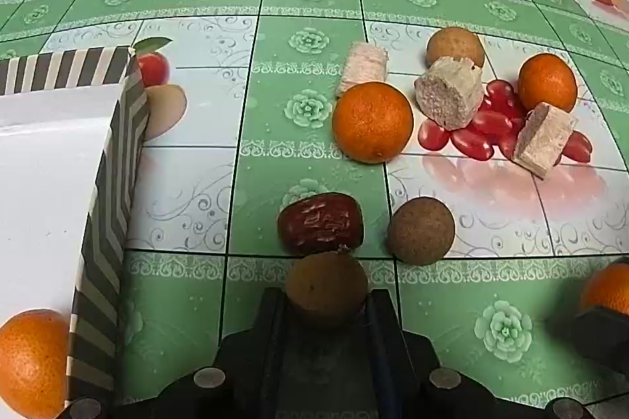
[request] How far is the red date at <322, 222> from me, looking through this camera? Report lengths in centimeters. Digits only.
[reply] 12.8
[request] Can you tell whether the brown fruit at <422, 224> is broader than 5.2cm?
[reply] no
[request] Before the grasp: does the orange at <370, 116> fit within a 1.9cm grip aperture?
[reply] no
